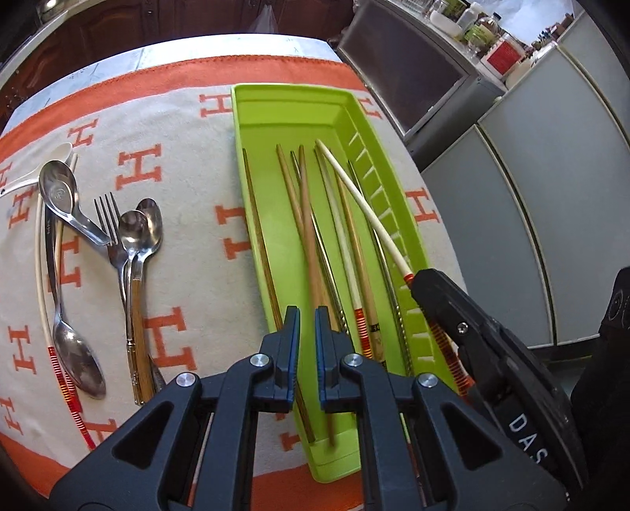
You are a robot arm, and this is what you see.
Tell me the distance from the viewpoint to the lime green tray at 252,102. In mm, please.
Approx. 185 millimetres.

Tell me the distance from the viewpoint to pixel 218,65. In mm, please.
Approx. 233 millimetres.

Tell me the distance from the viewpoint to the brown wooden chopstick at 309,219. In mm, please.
Approx. 187 millimetres.

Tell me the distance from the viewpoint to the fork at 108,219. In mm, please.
Approx. 145 millimetres.

